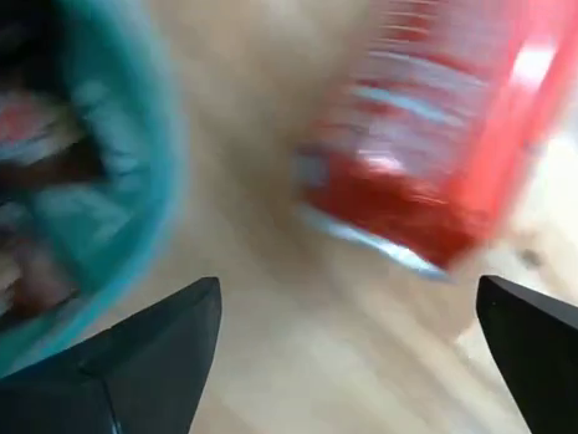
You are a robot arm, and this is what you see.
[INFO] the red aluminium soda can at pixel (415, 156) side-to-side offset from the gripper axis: 1.3 centimeters right
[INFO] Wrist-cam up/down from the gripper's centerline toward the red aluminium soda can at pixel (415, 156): Up
